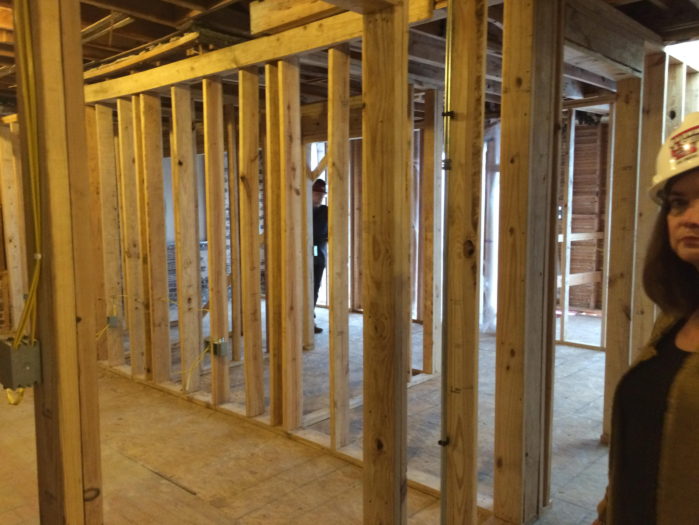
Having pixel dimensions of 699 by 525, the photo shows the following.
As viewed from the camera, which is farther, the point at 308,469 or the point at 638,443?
the point at 308,469

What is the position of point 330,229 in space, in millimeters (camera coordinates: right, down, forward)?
(-103, -179, 2943)

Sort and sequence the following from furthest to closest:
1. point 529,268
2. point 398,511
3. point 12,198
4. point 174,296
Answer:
point 174,296
point 12,198
point 529,268
point 398,511

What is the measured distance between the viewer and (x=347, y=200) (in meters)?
2.92

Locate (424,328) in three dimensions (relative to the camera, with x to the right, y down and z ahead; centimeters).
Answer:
(60, 53, 442)

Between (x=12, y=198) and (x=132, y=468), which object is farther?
(x=12, y=198)

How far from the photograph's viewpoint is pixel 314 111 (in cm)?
474

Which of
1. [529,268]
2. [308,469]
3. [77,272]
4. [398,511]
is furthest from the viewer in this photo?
[308,469]

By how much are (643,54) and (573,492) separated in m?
2.26

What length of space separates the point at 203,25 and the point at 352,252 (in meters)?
4.03

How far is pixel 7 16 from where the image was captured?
3.21 meters

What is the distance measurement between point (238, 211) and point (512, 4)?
4.25 m

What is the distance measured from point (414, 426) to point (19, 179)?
4.82m

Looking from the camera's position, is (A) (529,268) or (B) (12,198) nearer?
(A) (529,268)

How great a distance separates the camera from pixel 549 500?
2.46 meters

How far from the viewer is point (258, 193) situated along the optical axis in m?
3.33

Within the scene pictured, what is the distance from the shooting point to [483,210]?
221 inches

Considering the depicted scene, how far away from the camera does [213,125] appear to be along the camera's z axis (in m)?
3.52

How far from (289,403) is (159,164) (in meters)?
1.99

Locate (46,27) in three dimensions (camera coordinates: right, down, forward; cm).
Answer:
(-55, -42, 99)

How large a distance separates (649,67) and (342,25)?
173 centimetres

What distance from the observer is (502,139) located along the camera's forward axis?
7.14 ft

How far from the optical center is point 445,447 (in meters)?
1.93
